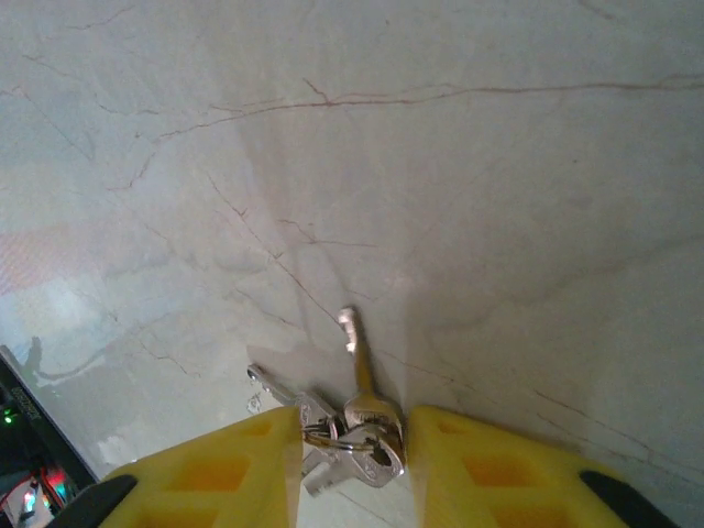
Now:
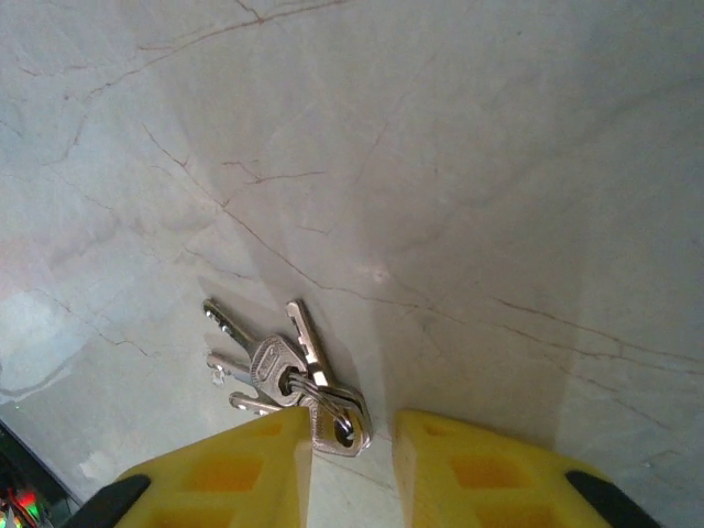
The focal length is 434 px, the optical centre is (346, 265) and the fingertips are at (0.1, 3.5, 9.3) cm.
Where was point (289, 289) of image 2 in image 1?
[331, 342]
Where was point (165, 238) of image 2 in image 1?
[216, 274]
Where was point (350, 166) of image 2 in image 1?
[402, 246]
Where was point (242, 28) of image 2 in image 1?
[311, 107]
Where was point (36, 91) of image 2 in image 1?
[109, 126]
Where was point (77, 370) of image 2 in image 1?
[117, 372]
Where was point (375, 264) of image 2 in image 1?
[417, 336]
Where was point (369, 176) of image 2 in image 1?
[419, 258]
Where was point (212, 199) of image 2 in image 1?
[266, 250]
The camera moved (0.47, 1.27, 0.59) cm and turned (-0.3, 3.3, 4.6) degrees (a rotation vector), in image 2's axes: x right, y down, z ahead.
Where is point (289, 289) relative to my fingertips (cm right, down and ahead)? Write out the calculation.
Same point in image 1: (331, 342)
Lens distortion: small
Corrected for the turn = (331, 342) rotated by (0.3, -3.3, -4.6) degrees = (312, 342)
Shift in y = 342 − 289 = 53 px
Pixels from centre = 342 − 265 = 77 px
Depth = (focal length × move down − pixels from centre × move ahead) ÷ shift = (434 × 1.27 − 77 × 0.59) ÷ 53 = (551.18 − 45.43) ÷ 53 = 505.75 ÷ 53 = 9.5 cm
Right of the camera = (x − centre x) × depth ÷ focal length = (289 − 346) × 9.5 ÷ 434 = -1.2 cm
Down from the camera = (y − centre y) × depth ÷ focal length = (289 − 265) × 9.5 ÷ 434 = 0.5 cm
Offset = (right, down, depth) − fingertips = (-1.2, 0.5, 9.5) − (0.1, 3.5, 9.3) = (-1.3, -3.0, 0.2) cm
Between the fingers? no
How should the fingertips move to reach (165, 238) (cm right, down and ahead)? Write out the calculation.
Same point in image 1: (216, 274)
Lens distortion: small
Corrected for the turn = (216, 274) rotated by (0.3, -3.3, -4.6) degrees = (189, 283)
Shift in y = 283 − 238 = 45 px
Pixels from centre = 283 − 265 = 18 px
Depth = (focal length × move down − pixels from centre × move ahead) ÷ shift = (434 × 1.27 − 18 × 0.59) ÷ 45 = (551.18 − 10.62) ÷ 45 = 540.56 ÷ 45 = 12.0 cm
Right of the camera = (x − centre x) × depth ÷ focal length = (165 − 346) × 12.0 ÷ 434 = -5.0 cm
Down from the camera = (y − centre y) × depth ÷ focal length = (238 − 265) × 12.0 ÷ 434 = -0.7 cm
Offset = (right, down, depth) − fingertips = (-5.0, -0.7, 12.0) − (0.1, 3.5, 9.3) = (-5.1, -4.2, 2.7) cm
Between the fingers? no
